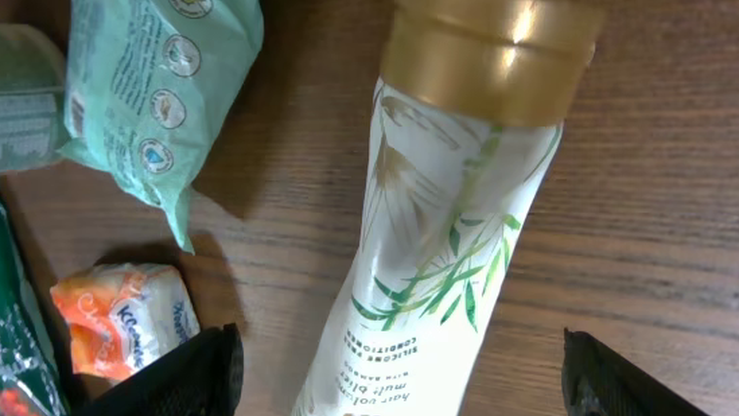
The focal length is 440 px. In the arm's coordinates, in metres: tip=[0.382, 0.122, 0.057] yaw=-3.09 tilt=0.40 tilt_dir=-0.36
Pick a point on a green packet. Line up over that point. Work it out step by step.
Green packet: pixel (166, 41)
Going straight down, the gripper lands at: (422, 304)
Error right in the picture ~ -0.088 m
Error up in the picture ~ 0.069 m
Picture right, in the arm's axes = (cos(yaw), sin(yaw)) = (cos(-3.09), sin(-3.09)) = (-0.999, -0.052)
Picture up, in the arm's axes = (-sin(yaw), cos(yaw)) = (0.052, -0.999)
Move = error right * picture right + error up * picture up = -0.088 * (-0.999, -0.052) + 0.069 * (0.052, -0.999) = (0.091, -0.064) m
Target = tip + move = (0.382, 0.122) + (0.091, -0.064) = (0.473, 0.058) m
Distance to move = sqrt(0.091**2 + (-0.064)**2) = 0.111 m
Lined up already (within 0.02 m)? 0.111 >= 0.02, so no
